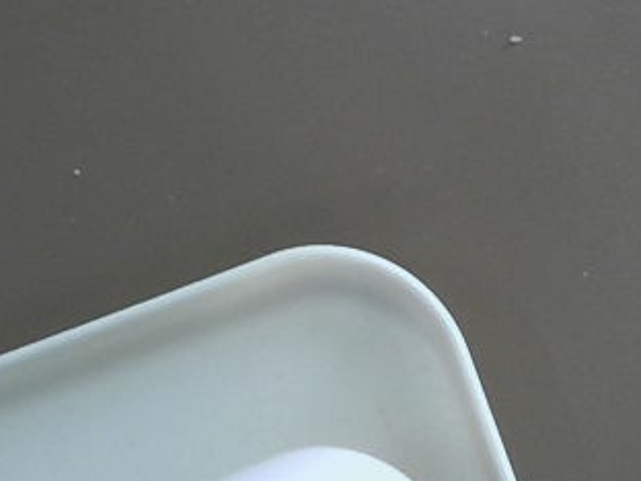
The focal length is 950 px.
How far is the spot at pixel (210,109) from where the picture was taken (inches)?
about 9.2 in
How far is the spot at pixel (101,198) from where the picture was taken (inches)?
about 9.4 in
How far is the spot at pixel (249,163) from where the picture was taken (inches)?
about 9.2 in
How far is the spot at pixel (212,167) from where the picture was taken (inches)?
about 9.2 in
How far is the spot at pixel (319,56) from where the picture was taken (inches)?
about 9.1 in
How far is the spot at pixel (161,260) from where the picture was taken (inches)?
about 9.3 in
